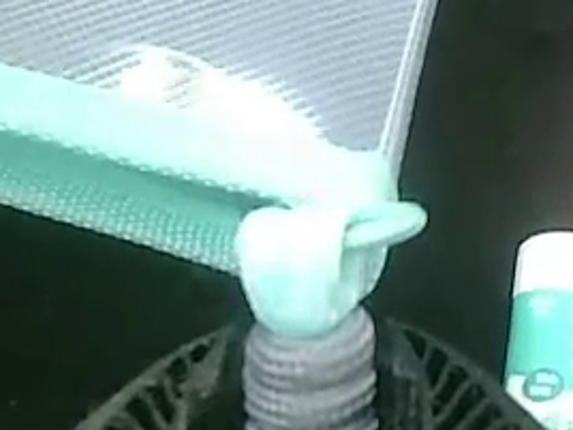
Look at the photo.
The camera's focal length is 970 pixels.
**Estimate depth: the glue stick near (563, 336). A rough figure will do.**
0.19 m.

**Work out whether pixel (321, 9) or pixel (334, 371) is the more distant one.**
Pixel (321, 9).

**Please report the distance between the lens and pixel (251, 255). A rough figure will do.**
0.11 m.

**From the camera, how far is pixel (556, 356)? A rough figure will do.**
0.18 m.

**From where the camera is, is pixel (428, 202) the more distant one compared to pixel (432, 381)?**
Yep.

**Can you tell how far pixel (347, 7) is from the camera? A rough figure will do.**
0.23 m.

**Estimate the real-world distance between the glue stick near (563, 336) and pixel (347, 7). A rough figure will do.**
0.09 m.

